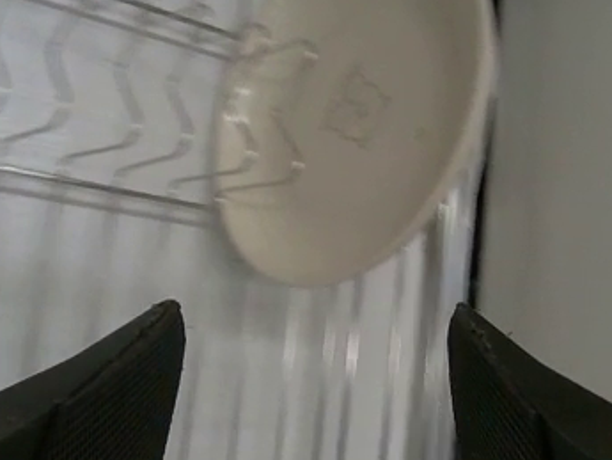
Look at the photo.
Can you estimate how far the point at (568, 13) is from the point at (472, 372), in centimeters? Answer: It's about 52.5 centimeters.
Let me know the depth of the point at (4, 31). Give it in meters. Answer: About 0.386 meters from the camera.
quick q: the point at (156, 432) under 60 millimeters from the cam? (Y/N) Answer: N
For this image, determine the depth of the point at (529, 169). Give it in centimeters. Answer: It's about 57.5 centimeters away.
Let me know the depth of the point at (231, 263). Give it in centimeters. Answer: I'd estimate 44.1 centimeters.
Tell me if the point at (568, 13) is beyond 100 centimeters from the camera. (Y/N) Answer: N
